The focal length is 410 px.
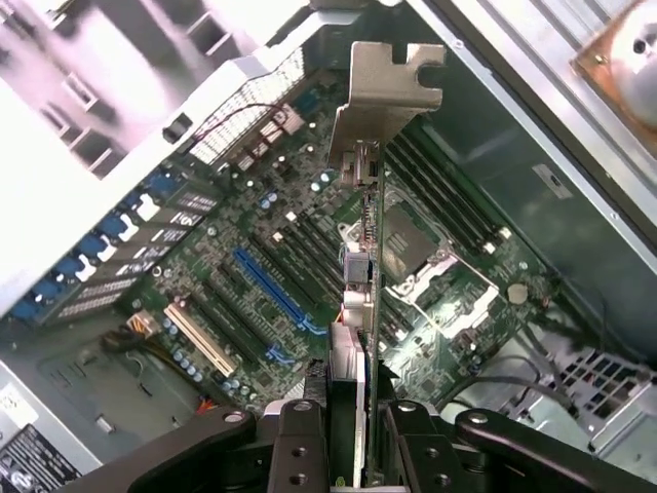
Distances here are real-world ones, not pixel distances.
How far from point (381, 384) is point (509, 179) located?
24.9 cm

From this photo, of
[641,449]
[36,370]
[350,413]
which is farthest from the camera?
[641,449]

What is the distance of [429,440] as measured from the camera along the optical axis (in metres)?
0.088

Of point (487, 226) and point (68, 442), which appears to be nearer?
point (68, 442)

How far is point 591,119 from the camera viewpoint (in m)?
0.407

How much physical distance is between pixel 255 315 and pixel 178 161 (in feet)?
0.548

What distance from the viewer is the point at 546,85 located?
40.5 centimetres

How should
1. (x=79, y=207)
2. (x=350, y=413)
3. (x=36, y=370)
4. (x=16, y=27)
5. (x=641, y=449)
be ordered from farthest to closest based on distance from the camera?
(x=16, y=27), (x=641, y=449), (x=36, y=370), (x=79, y=207), (x=350, y=413)

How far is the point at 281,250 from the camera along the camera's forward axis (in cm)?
38.3

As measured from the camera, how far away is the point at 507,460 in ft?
0.296

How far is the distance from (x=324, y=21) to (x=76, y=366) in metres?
0.289

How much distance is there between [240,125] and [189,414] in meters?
0.250

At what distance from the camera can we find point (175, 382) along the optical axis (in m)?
0.368

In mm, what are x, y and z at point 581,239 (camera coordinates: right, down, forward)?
(184, -8, 291)

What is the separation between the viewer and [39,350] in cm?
26.9

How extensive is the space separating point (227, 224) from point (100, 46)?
0.714 feet

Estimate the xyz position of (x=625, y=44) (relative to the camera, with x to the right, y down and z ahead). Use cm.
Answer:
(29.2, -20.2, 39.1)

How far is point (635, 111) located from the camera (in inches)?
15.67

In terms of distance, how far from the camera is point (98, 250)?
0.268 meters

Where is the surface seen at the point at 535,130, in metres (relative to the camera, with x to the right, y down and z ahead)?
(0.122, -0.071, 0.236)

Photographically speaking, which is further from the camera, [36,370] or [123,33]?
[123,33]

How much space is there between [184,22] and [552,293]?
44.6cm

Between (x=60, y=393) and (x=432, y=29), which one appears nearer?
(x=432, y=29)
